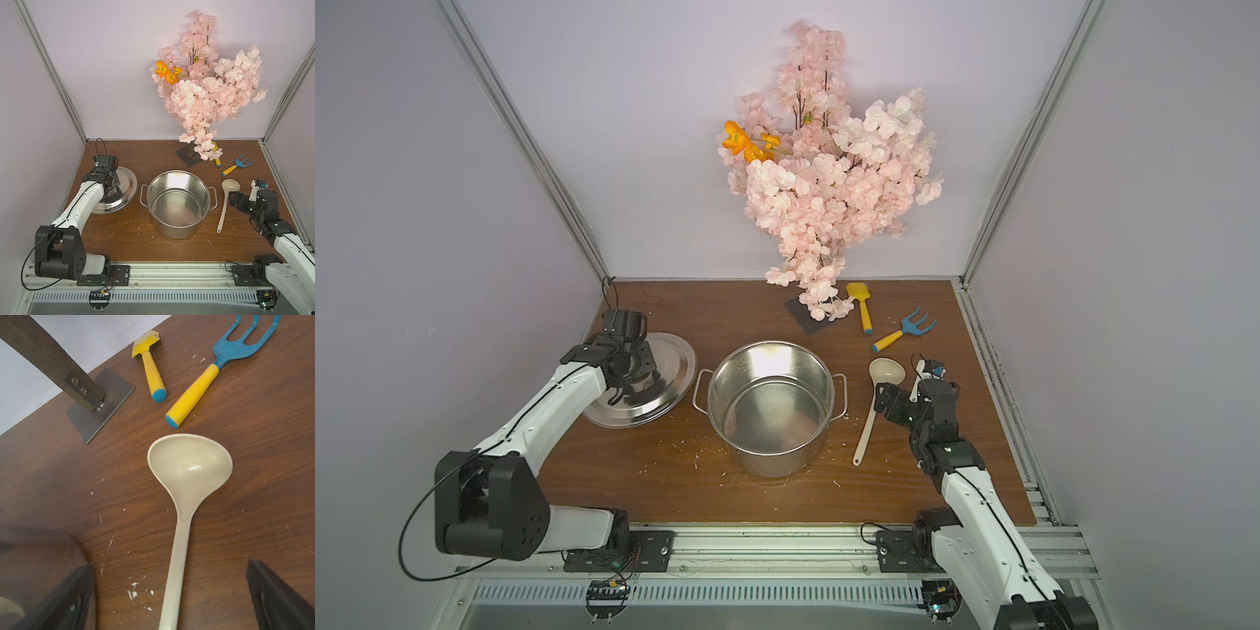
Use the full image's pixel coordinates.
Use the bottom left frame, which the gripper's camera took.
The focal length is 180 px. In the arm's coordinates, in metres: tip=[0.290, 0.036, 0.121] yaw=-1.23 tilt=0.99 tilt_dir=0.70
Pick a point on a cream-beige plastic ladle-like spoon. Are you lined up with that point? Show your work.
Cream-beige plastic ladle-like spoon: at (182, 533)
Going straight down, the gripper lands at: (216, 569)
Error right in the picture ≈ -0.031 m
Error up in the picture ≈ 0.034 m
Picture right, in the arm's axes = (cos(yaw), sin(yaw)) = (cos(-1.23), sin(-1.23)) = (0.334, -0.942)
Picture up, in the arm's axes = (-sin(yaw), cos(yaw)) = (0.942, 0.334)
Move = error right × picture right + error up × picture up = -0.031 × (0.334, -0.942) + 0.034 × (0.942, 0.334) = (0.022, 0.041) m
Goal = tip + move = (0.290, 0.036) + (0.022, 0.041) = (0.312, 0.077) m
Length of the move = √(0.022² + 0.041²) = 0.047 m
Lined up (within 0.02 m)? 0.047 ≥ 0.02, so no
